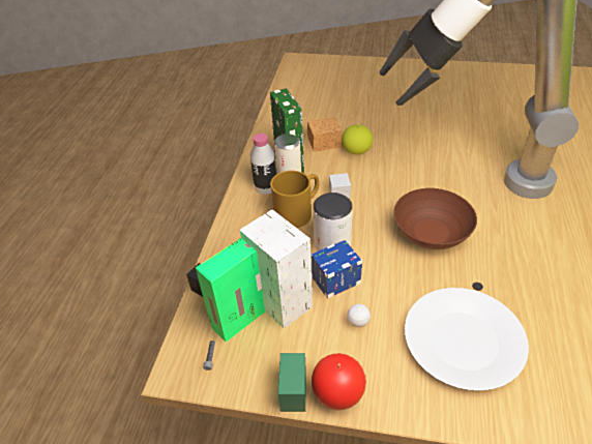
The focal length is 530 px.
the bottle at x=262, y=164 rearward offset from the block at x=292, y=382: 33.3 cm
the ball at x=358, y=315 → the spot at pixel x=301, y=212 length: 27.0 cm
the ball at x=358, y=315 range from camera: 89.5 cm
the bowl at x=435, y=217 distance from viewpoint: 109.7 cm
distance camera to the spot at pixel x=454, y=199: 107.9 cm
